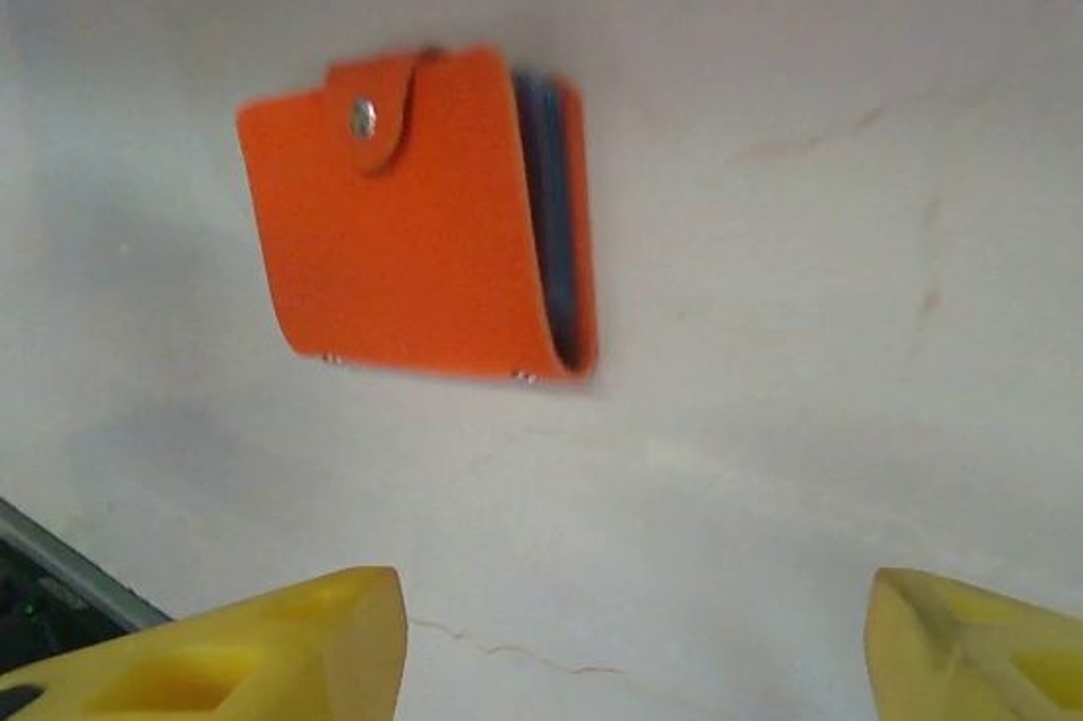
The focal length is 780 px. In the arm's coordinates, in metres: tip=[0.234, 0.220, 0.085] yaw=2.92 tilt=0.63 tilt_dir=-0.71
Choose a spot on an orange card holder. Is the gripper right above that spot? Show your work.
Orange card holder: pixel (403, 258)
Spot straight below the gripper: (830, 441)
Gap right in the image ≈ -0.101 m
Gap up in the image ≈ 0.031 m
Image right, in the arm's axes = (cos(yaw), sin(yaw)) = (cos(2.92), sin(2.92)) = (-0.976, 0.220)
Image up, in the arm's axes = (-sin(yaw), cos(yaw)) = (-0.220, -0.976)
Move = gap right × image right + gap up × image up = -0.101 × (-0.976, 0.220) + 0.031 × (-0.220, -0.976) = (0.092, -0.052) m
Target = tip + move = (0.234, 0.220) + (0.092, -0.052) = (0.326, 0.168) m
Length of the move = √(0.092² + (-0.052)²) = 0.106 m
Lined up (within 0.02 m)? 0.106 ≥ 0.02, so no
